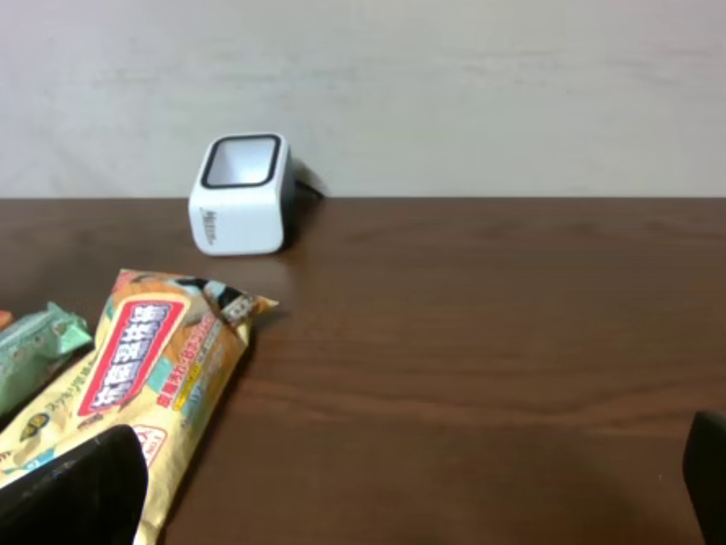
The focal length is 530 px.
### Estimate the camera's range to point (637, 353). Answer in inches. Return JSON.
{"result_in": 13.7}

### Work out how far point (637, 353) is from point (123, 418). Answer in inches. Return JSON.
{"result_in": 12.7}

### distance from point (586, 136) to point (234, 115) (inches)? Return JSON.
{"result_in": 15.3}

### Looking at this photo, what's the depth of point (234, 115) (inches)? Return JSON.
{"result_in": 24.1}

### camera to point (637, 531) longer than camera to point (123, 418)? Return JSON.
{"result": false}

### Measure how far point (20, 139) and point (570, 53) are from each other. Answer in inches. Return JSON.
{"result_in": 25.7}

